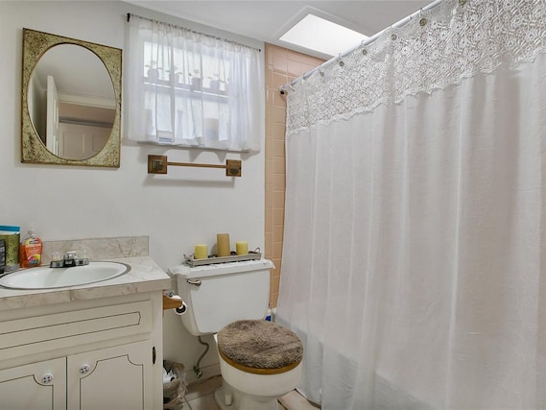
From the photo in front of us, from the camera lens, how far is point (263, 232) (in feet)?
6.82

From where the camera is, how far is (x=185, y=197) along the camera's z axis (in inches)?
71.6

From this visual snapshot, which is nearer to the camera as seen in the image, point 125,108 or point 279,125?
point 125,108

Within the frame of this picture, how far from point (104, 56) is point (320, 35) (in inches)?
50.0

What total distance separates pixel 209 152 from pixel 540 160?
4.98 feet

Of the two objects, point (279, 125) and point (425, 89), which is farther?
point (279, 125)

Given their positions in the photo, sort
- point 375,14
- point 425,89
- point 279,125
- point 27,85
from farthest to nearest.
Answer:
point 279,125
point 375,14
point 27,85
point 425,89

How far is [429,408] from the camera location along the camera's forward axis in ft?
3.85

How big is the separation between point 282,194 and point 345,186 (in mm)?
626

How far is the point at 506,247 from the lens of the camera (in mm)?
985

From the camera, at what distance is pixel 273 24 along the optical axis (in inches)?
72.2

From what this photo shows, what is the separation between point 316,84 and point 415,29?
65 centimetres

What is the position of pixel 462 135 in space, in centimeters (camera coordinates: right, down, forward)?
(65, -24, 108)

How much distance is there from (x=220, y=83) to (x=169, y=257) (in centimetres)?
107

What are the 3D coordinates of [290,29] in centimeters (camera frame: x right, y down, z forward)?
(10, -105, 188)

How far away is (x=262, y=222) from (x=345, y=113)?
0.87 meters

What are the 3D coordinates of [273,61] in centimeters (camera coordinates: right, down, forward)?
(1, -96, 210)

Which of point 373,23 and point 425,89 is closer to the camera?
point 425,89

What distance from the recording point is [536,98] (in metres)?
0.91

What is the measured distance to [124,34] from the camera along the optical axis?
5.42 ft

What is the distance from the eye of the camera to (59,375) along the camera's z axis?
1066 millimetres

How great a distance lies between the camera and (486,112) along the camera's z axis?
1.02m

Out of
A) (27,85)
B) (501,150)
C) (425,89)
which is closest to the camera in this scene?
(501,150)
